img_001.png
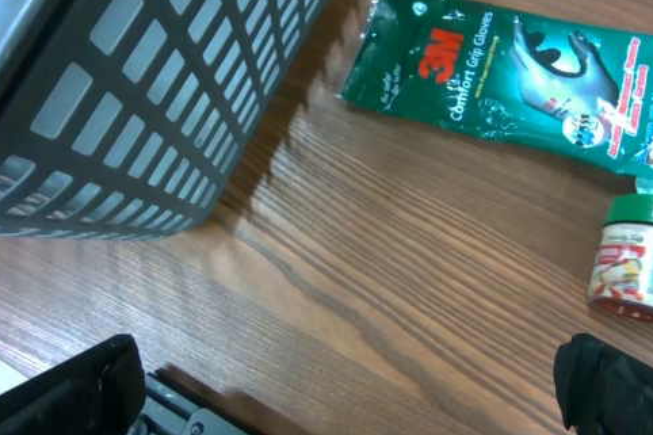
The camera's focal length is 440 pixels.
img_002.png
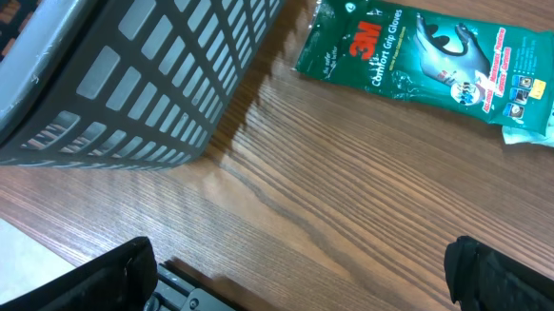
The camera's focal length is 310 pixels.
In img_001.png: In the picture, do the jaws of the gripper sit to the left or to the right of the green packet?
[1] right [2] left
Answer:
2
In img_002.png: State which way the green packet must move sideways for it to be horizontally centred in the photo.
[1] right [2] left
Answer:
2
